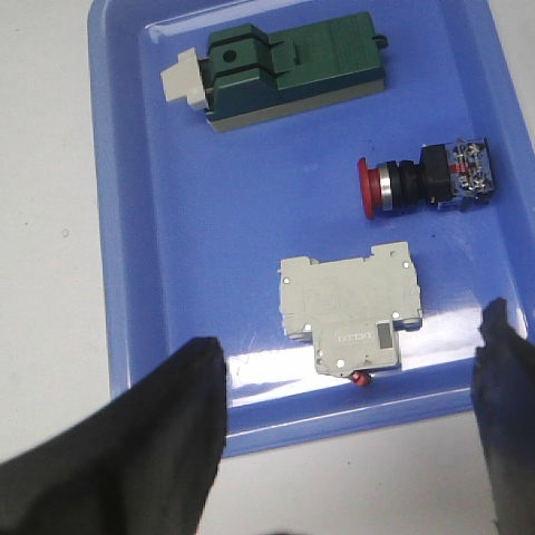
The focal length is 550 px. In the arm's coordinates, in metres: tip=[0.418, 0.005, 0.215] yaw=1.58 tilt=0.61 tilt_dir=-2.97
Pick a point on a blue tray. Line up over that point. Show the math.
Blue tray: pixel (525, 246)
Spot straight below the gripper: (375, 391)
Gap right in the picture ≈ 0.083 m
Gap up in the picture ≈ 0.080 m
Picture right, in the arm's axes = (cos(yaw), sin(yaw)) = (cos(1.58), sin(1.58)) = (-0.009, 1.000)
Picture up, in the arm's axes = (-sin(yaw), cos(yaw)) = (-1.000, -0.009)
Move = gap right × picture right + gap up × picture up = 0.083 × (-0.009, 1.000) + 0.080 × (-1.000, -0.009) = (-0.081, 0.082) m
New position = tip + move = (0.418, 0.005) + (-0.081, 0.082) = (0.337, 0.087) m
Distance to move = √((-0.081)² + 0.082²) = 0.115 m
Lined up to begin with (within 0.02 m)? 0.115 ≥ 0.02, so no
